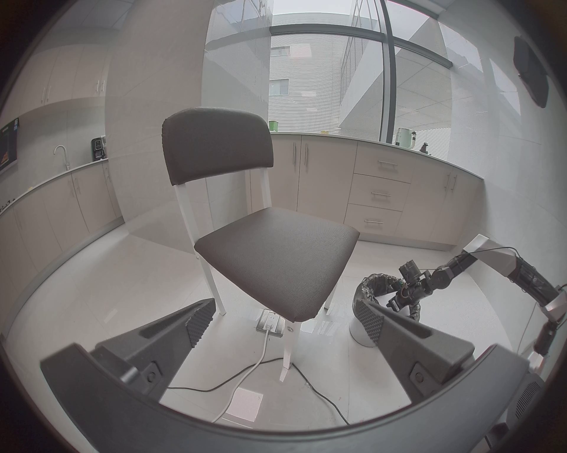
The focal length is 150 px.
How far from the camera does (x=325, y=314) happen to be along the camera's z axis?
65.4cm

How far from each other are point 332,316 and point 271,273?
543 millimetres

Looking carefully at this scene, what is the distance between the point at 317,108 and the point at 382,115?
634 mm

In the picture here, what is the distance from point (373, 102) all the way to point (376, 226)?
1.19m

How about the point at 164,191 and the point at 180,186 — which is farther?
the point at 164,191

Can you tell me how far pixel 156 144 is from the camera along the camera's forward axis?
0.65 metres

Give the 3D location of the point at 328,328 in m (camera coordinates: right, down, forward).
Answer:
(0.200, 0.453, 0.587)

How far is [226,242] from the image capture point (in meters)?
0.39

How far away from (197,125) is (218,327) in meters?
0.74

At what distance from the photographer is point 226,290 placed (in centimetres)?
75.8

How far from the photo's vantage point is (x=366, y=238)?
121.9 cm

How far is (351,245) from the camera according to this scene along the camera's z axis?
0.41 metres

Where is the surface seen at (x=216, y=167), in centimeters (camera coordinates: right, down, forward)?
(-18.9, -16.7, 39.8)

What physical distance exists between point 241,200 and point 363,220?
955 millimetres

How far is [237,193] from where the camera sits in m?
1.07

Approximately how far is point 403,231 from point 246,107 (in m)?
1.54

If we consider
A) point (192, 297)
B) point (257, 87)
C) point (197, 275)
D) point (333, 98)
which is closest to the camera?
point (192, 297)

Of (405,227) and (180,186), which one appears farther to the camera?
(405,227)

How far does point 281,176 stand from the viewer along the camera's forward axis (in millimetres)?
1085

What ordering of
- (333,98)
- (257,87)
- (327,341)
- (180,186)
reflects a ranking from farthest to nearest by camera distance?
(333,98)
(257,87)
(327,341)
(180,186)

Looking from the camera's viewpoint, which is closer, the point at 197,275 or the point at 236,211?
the point at 197,275

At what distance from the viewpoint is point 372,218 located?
1077 millimetres

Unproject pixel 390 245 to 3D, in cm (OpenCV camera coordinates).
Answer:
(95.6, 16.4, 118.6)
